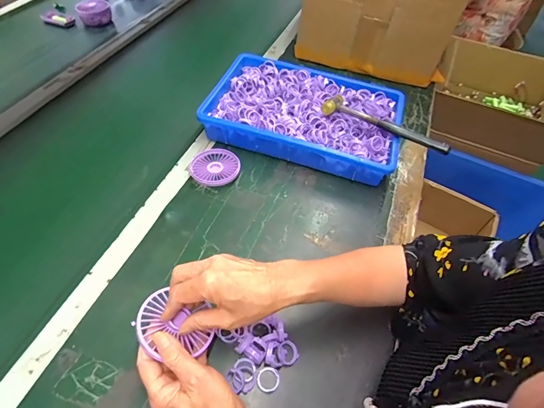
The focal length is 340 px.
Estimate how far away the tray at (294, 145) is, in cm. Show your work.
Endpoints: (206, 96), (399, 146)
True span ≈ 40.0 cm
Apparent span = sqrt((399 - 206)^2 + (146 - 96)^2) = 199 px
Depth = focal length * true span / apparent span = 340 * 40.0 / 199 = 68.3 cm
